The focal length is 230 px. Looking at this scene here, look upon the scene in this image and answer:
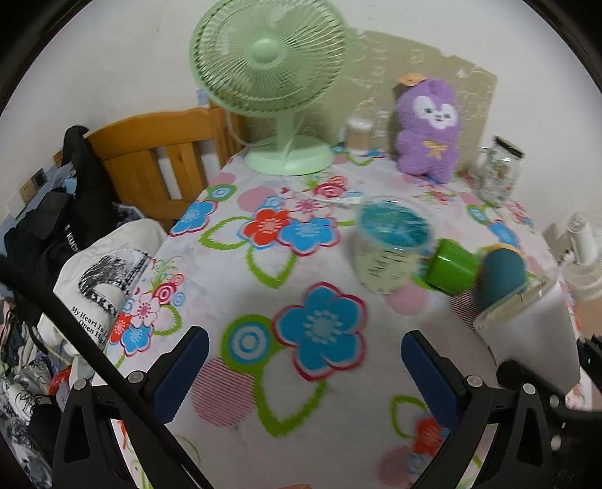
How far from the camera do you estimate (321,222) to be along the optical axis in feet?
0.96

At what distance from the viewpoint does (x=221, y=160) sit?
49.7 cm

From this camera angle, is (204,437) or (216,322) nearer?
(204,437)

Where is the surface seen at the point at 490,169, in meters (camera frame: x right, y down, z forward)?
(0.366, -0.182, 0.316)

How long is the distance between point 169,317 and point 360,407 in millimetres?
196

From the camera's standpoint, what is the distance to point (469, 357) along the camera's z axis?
0.17 metres

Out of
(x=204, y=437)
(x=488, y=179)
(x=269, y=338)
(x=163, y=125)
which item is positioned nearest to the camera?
(x=204, y=437)

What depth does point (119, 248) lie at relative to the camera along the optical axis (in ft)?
1.29

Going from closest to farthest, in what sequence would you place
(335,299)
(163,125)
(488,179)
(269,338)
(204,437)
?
(204,437), (269,338), (335,299), (488,179), (163,125)

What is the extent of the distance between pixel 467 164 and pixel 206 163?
67.8 cm

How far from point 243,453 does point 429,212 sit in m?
0.38

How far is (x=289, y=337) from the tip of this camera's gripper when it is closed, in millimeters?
73

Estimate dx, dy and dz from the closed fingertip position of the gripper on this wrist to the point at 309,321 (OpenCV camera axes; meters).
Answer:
(0.006, 0.019, 0.075)

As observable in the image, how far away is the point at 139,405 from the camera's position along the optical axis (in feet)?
0.15

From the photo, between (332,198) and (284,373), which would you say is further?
(332,198)

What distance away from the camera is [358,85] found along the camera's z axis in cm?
36.5

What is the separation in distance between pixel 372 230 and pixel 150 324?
24.6 centimetres

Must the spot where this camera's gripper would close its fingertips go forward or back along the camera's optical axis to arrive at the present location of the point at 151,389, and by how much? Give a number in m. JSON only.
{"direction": "back", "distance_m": 0.074}

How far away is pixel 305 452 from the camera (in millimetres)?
131

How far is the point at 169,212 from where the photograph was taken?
2.210ft

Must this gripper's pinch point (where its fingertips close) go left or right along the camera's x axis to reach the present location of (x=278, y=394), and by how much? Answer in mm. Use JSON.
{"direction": "left", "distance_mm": 19}

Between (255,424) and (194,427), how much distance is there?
0.05 m

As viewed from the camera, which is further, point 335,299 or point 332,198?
point 332,198

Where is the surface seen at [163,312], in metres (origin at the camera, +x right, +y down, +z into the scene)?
(-0.145, 0.052, 0.205)

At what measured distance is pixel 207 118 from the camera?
0.41 metres

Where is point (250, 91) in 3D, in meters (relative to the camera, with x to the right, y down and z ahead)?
(-0.070, -0.227, 0.240)

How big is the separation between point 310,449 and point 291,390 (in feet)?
0.17
